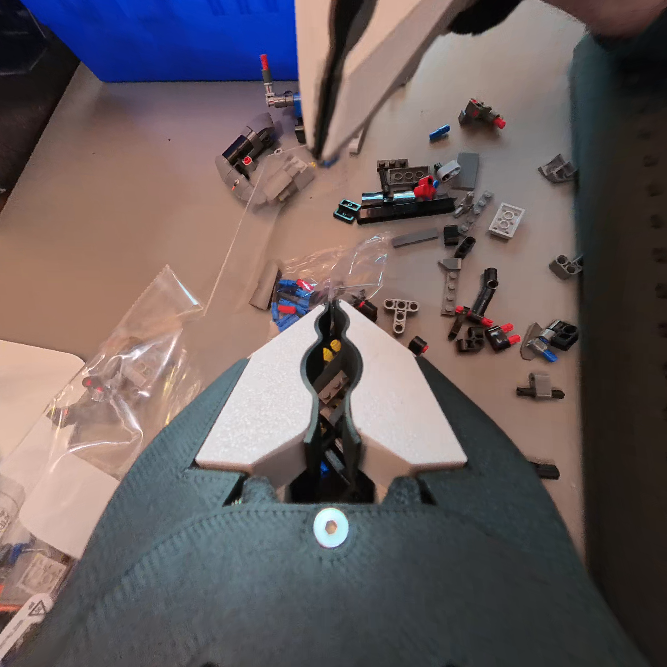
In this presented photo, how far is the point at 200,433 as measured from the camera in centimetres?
7.0

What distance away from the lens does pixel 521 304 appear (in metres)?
0.183

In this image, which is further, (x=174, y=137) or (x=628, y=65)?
(x=174, y=137)

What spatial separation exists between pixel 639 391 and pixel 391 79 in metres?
0.184

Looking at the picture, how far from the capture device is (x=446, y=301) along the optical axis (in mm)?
189

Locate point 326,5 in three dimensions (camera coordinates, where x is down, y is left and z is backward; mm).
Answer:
(-98, 2, -84)

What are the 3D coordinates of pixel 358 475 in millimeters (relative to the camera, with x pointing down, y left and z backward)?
(81, -14, -159)

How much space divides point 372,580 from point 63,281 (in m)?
0.322

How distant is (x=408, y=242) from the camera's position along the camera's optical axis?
0.665 ft

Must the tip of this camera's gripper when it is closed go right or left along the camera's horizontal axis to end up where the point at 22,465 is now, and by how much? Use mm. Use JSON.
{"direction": "left", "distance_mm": 178}

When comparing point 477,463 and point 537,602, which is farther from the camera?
point 477,463

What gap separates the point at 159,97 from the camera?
28.9 centimetres

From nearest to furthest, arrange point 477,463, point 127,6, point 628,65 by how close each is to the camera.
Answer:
point 477,463
point 628,65
point 127,6

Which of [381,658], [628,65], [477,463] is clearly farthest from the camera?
[628,65]

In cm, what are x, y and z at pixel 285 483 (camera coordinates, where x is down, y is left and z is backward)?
(3.9, 1.2, -7.2)

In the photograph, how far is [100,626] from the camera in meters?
0.039

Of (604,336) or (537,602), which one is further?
(604,336)

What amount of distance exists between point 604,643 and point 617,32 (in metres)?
0.288

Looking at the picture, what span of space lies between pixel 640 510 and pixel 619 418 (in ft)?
0.136

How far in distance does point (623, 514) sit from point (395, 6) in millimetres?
224

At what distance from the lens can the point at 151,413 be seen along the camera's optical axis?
0.615 ft

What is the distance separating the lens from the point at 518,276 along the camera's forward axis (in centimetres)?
18.8

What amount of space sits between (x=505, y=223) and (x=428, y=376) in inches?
6.58

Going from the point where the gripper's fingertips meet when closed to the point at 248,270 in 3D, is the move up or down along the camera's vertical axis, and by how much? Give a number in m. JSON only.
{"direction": "up", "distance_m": 0.034}

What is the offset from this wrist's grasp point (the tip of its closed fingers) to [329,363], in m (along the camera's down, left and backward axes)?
(0.034, 0.003, -0.016)

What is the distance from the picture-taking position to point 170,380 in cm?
19.9

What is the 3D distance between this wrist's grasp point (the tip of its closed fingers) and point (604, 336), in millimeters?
153
